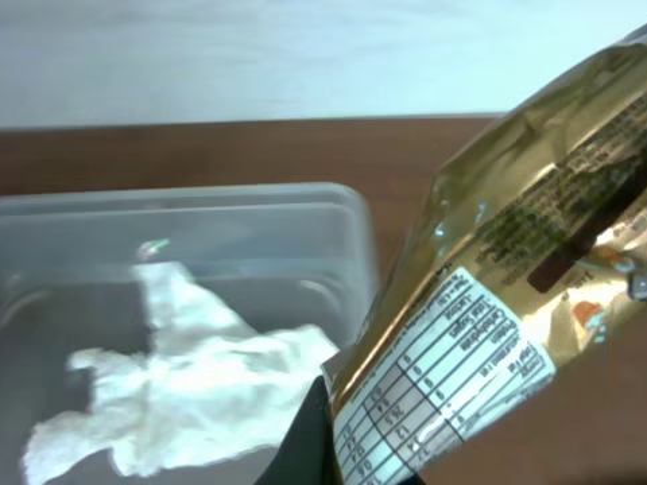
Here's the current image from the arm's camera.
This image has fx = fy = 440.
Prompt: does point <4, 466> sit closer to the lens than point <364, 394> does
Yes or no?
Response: No

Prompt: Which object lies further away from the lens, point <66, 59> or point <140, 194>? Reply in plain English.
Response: That's point <66, 59>.

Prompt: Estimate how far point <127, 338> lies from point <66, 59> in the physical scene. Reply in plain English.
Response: About 284 mm apart.

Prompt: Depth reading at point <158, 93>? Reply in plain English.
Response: Point <158, 93> sits about 462 mm away.

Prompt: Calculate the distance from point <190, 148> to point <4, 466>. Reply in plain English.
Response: Around 310 mm, point to point.

